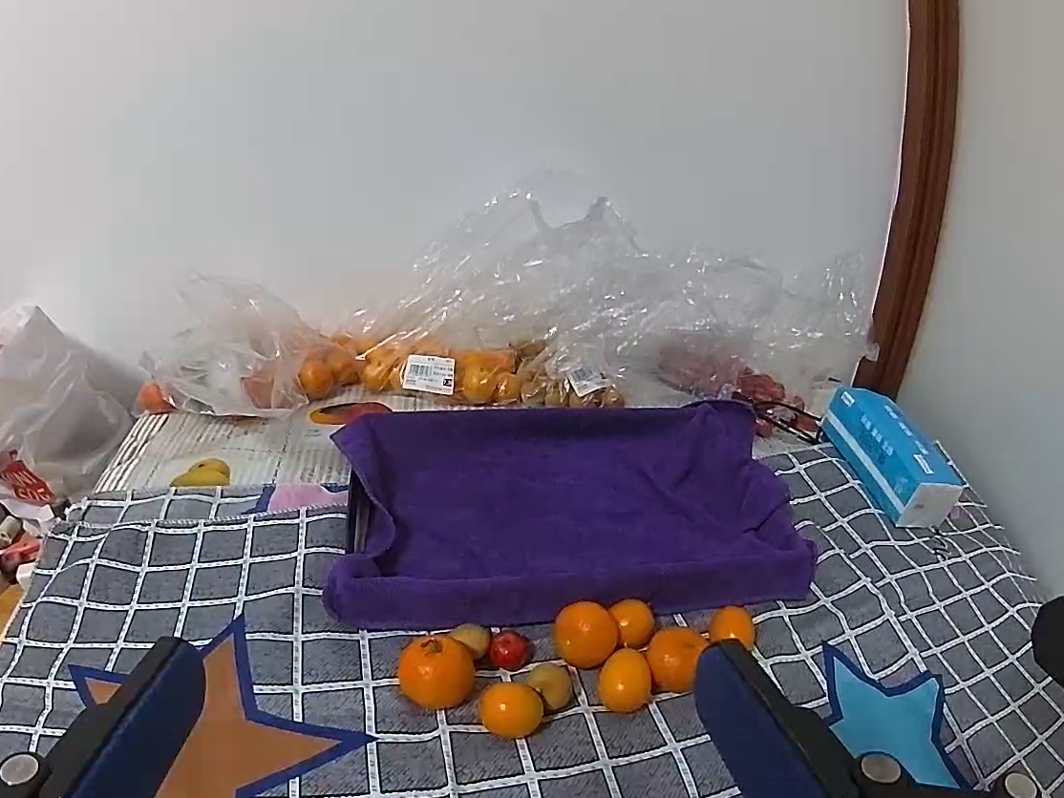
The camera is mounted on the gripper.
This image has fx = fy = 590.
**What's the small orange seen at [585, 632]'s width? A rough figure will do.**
4 cm

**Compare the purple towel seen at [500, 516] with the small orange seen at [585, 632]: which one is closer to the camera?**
the small orange

